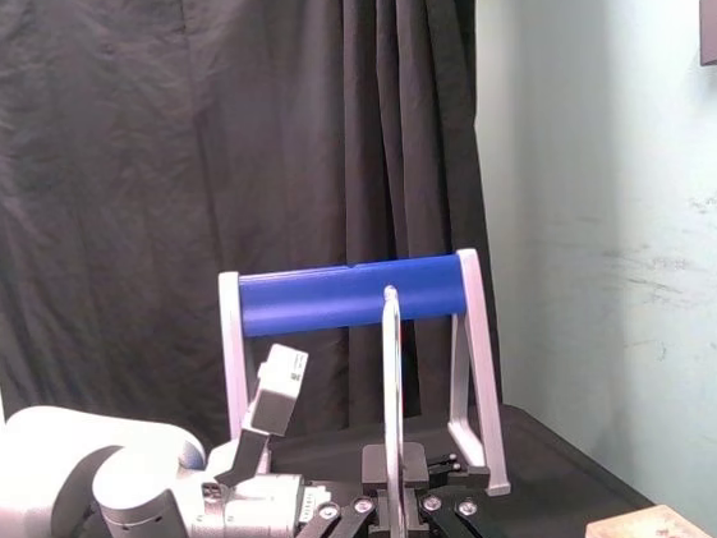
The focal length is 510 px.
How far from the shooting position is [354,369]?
1.133m

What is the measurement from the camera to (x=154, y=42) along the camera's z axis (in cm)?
122.1

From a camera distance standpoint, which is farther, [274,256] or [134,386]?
[134,386]

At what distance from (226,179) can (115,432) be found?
90.6 cm

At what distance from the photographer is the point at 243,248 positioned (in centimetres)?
125.0

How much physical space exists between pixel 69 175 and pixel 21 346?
1.627 feet

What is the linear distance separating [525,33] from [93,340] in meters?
1.313

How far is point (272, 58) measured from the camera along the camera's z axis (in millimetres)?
1189

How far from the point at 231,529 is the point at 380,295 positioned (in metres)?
0.293

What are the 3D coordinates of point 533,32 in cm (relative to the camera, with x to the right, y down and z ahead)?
(37.9, -51.3, 108.9)

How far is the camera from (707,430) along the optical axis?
768 mm

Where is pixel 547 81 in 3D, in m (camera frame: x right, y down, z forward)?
(0.401, -0.398, 1.064)

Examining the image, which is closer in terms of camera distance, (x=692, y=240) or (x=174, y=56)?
(x=692, y=240)

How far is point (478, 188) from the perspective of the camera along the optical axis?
3.065 feet

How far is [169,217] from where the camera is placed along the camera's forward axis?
4.157ft

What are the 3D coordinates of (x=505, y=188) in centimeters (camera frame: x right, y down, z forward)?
(37.7, -20.6, 129.1)

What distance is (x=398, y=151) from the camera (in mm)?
1002

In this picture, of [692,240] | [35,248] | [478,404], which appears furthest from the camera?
[35,248]

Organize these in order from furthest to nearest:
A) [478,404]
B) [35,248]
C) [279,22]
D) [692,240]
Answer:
[35,248] > [279,22] > [692,240] > [478,404]

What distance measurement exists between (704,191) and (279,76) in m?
0.901

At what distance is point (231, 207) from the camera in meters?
1.241

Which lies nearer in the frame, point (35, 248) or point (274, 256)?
point (274, 256)

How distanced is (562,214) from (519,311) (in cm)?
32.1
